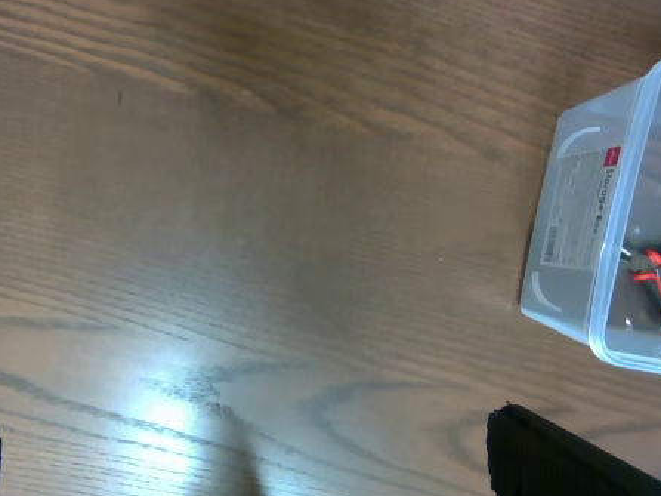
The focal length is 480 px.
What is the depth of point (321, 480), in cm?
38.8
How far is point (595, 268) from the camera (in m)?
0.288
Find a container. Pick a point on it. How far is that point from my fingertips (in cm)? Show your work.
Where the fingertips would meet: at (254, 435), depth ≈ 9.5 cm
Container: at (642, 135), depth ≈ 28.0 cm
Ahead = object depth - fingertip depth = 28.0 - 9.5 = 18.5 cm
Right of the fingertips ≈ 22.6 cm
Down from the fingertips ≈ -11.0 cm
Straight-line distance = √(ahead² + right² + down²) = √(18.5² + 22.6² + (-11.0)²) = 31.2 cm
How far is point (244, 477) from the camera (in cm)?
38.4
